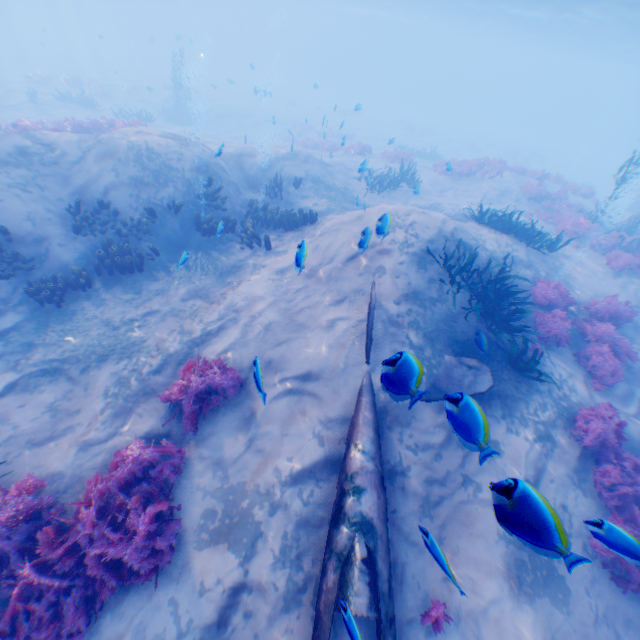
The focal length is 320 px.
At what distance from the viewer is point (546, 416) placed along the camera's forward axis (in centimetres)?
704

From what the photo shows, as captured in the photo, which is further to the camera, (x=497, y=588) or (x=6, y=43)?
(x=6, y=43)

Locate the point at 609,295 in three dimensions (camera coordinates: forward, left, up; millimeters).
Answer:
(11117, -10058, 851)

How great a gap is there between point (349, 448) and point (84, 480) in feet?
15.3

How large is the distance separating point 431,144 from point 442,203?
2769cm

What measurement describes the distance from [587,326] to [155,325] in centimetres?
1172

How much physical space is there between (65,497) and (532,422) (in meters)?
9.01

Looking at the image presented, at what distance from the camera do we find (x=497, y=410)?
6824mm

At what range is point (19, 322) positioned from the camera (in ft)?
25.6

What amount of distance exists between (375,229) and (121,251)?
7.69 meters

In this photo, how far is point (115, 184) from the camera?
996 centimetres

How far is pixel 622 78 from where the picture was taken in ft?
234

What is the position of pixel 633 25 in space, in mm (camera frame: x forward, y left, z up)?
(28531, -27952, 26258)

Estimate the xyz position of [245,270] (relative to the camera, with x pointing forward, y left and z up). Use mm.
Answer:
(9516, 2215, 1472)

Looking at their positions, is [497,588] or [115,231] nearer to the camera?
[497,588]

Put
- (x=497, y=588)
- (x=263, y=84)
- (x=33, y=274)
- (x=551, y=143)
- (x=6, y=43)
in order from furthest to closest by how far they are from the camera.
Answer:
(x=551, y=143)
(x=263, y=84)
(x=6, y=43)
(x=33, y=274)
(x=497, y=588)

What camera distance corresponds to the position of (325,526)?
538cm

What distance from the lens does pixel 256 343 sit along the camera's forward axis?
7281 mm

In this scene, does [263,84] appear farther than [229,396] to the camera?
Yes

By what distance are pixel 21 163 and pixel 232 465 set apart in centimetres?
1042

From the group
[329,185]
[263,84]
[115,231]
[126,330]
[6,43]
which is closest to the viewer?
[126,330]

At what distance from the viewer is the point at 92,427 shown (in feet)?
20.4

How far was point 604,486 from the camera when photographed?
6500 mm
